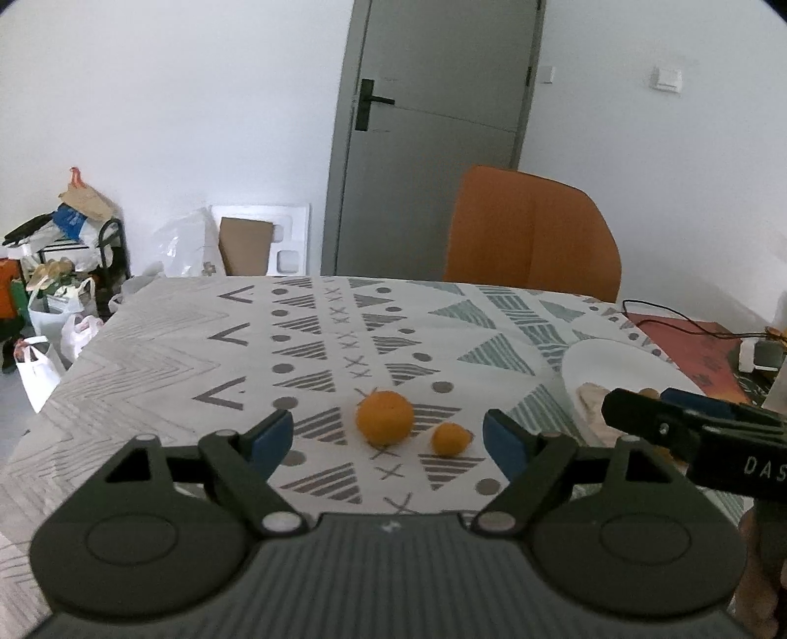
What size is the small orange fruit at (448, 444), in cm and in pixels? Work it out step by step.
True span: about 2.5 cm
Edges: (442, 457), (458, 424)
Apparent span = sqrt((458 - 442)^2 + (457 - 424)^2) = 37 px
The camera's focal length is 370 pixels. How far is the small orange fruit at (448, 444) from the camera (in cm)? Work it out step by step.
Distance = focal length * true span / apparent span = 370 * 2.5 / 37 = 25.0 cm
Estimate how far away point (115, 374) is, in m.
0.245
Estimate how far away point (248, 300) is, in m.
0.377
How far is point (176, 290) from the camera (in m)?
0.377
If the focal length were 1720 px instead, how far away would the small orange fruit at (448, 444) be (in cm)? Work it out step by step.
Distance = focal length * true span / apparent span = 1720 * 2.5 / 37 = 116.2 cm
